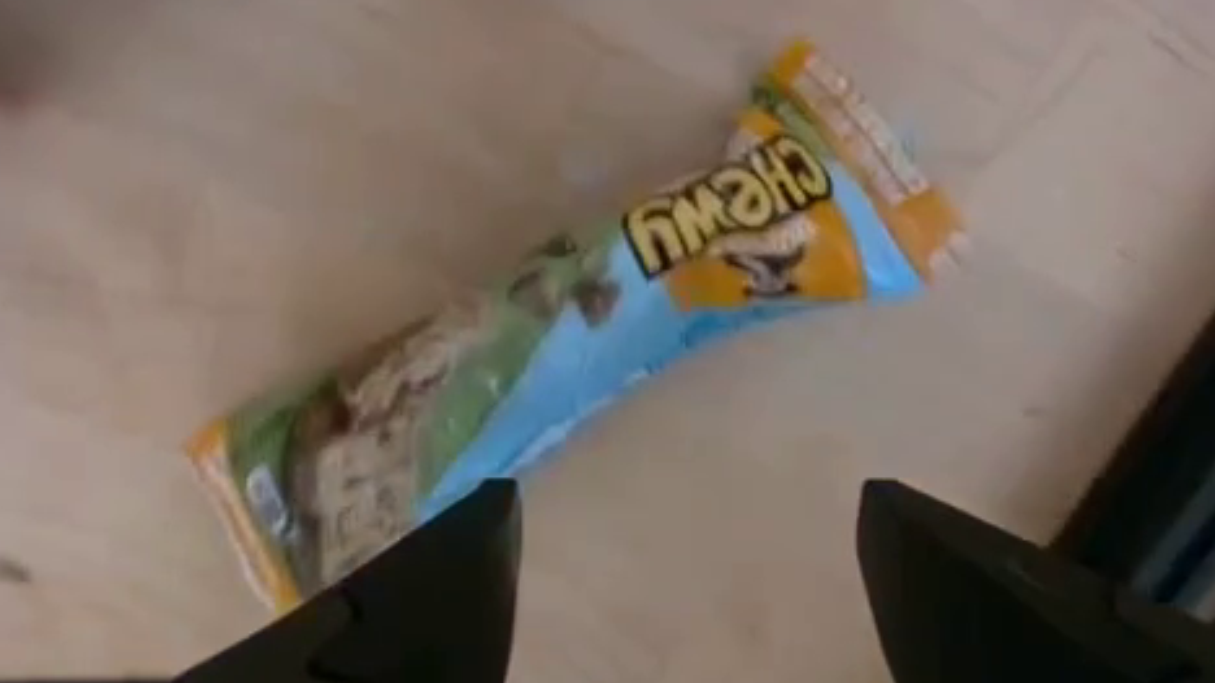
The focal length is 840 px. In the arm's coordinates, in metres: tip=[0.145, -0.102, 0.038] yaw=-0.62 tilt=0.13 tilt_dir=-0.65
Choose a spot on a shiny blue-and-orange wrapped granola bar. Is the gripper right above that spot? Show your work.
Shiny blue-and-orange wrapped granola bar: pixel (582, 325)
Where the gripper would land: (634, 378)
Gap right in the image ≈ -0.010 m
Gap up in the image ≈ 0.015 m
Image right, in the arm's axes = (cos(yaw), sin(yaw)) = (cos(-0.62), sin(-0.62)) = (0.814, -0.581)
Image up, in the arm's axes = (-sin(yaw), cos(yaw)) = (0.581, 0.814)
Move = gap right · image right + gap up · image up = -0.010 · (0.814, -0.581) + 0.015 · (0.581, 0.814) = (0.001, 0.018) m
Goal = tip + move = (0.145, -0.102) + (0.001, 0.018) = (0.146, -0.084) m
Distance to move = √(0.001² + 0.018²) = 0.018 m
Lined up (within 0.02 m)? 0.018 < 0.02, so yes
